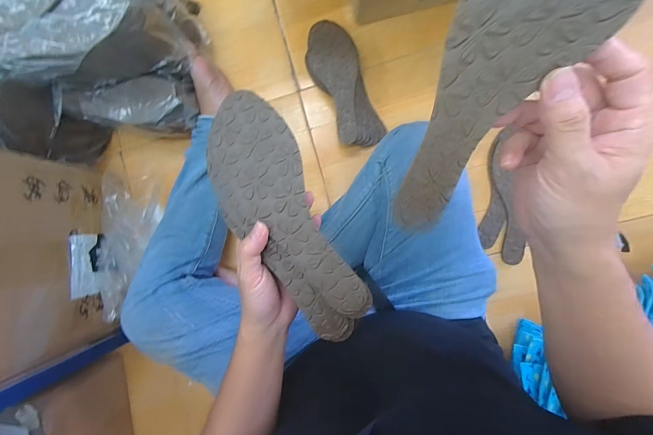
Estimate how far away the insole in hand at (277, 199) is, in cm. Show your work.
Edge pixels: (223, 99), (342, 341)
Physical span ≈ 24.9 cm
Span in pixels = √((342 - 223)² + (341 - 99)²) = 270 px
Focal length ≈ 330 px
Distance = focal length · physical span / span in pixels = 330 · 24.9 / 270 = 30.4 cm
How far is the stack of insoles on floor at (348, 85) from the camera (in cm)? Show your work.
Edge pixels: (320, 20), (365, 147)
Physical span ≈ 25.4 cm
Span in pixels = √((365 - 320)² + (147 - 20)²) = 135 px
Distance = focal length · physical span / span in pixels = 330 · 25.4 / 135 = 62.1 cm
